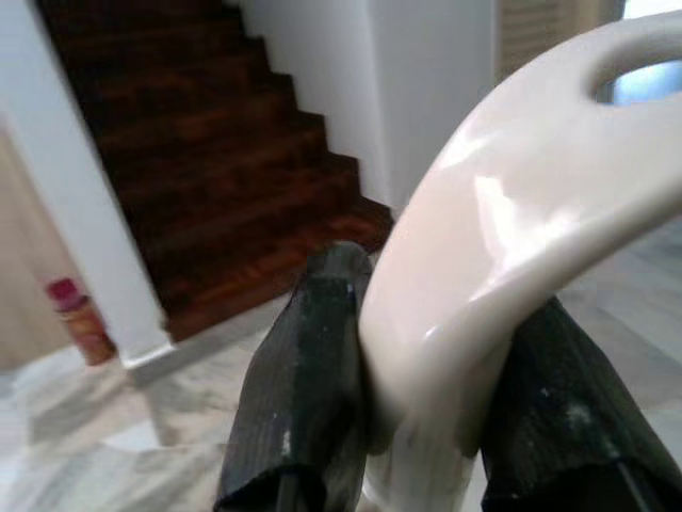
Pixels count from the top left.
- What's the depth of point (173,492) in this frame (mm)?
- roughly 941 mm
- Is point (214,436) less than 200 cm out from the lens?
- yes
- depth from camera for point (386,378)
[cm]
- roughly 6.0 cm
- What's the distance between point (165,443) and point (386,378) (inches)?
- roughly 46.3 in
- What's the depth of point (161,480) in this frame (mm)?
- roughly 967 mm
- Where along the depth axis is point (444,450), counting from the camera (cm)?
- roughly 6.7 cm
